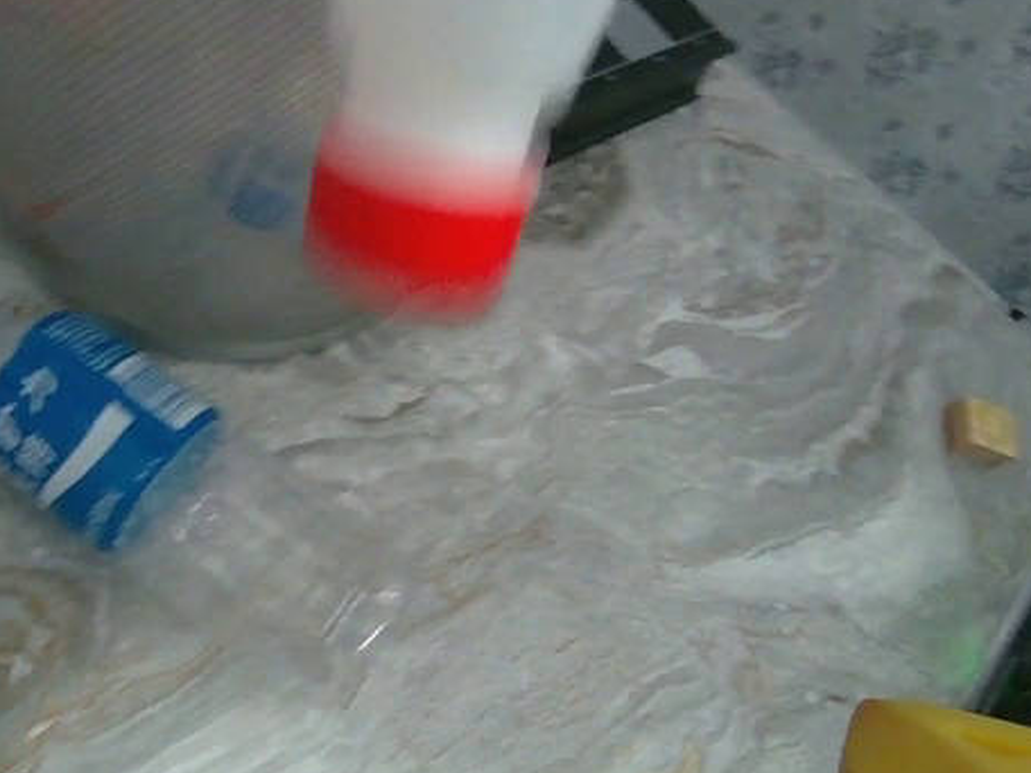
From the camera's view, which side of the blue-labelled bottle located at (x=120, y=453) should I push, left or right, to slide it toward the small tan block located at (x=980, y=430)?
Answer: left
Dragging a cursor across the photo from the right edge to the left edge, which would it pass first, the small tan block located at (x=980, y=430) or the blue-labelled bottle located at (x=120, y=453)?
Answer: the small tan block
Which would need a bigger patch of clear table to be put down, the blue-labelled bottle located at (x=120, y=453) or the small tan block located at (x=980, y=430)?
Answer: the blue-labelled bottle
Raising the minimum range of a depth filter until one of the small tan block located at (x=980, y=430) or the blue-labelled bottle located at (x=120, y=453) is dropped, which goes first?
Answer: the blue-labelled bottle
